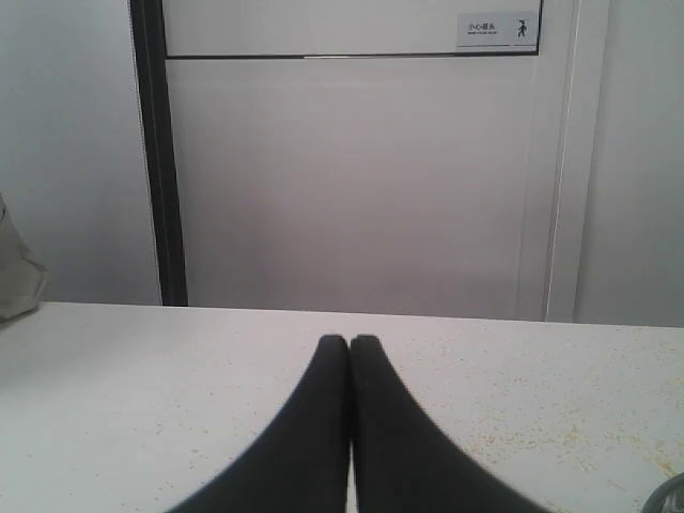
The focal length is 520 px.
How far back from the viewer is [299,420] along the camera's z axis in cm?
8.1

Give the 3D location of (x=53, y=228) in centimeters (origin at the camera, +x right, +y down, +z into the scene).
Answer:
(-57.8, -0.9, 107.3)

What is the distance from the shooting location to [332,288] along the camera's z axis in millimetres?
1093

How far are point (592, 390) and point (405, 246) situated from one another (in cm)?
52.8

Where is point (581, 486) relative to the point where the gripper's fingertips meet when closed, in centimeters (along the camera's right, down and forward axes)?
(19.1, 17.0, 30.4)

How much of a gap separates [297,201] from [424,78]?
339 millimetres

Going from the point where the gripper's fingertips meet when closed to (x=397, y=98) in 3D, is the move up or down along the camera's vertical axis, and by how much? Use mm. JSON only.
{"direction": "up", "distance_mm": 282}

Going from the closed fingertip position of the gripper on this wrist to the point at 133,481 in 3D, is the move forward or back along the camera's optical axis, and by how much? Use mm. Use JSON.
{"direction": "forward", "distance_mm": 315}

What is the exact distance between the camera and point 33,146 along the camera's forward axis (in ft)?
3.406

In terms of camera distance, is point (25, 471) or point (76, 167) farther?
point (76, 167)

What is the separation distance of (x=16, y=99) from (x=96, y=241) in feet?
0.998

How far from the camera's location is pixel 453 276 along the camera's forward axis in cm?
105.2

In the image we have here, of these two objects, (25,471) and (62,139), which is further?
(62,139)

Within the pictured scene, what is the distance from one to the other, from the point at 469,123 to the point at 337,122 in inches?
9.78

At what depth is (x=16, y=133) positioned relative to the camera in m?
1.034

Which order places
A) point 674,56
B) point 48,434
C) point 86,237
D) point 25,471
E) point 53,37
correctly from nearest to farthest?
point 25,471 → point 48,434 → point 674,56 → point 53,37 → point 86,237

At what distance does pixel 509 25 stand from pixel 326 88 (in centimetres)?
34.3

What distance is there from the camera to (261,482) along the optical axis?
2.54 inches

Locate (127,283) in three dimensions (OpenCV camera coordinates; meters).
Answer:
(-0.437, 0.105, 1.088)

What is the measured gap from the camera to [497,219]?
1.014 m

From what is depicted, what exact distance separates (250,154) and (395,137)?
0.951 ft

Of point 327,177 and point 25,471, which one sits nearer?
point 25,471

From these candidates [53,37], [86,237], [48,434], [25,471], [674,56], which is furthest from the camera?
[86,237]

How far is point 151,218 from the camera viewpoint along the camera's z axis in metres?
1.044

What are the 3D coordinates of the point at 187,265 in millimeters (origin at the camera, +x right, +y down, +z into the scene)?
(-326, 70, 1125)

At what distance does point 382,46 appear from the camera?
96.7 cm

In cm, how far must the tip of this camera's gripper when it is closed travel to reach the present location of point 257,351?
55.1
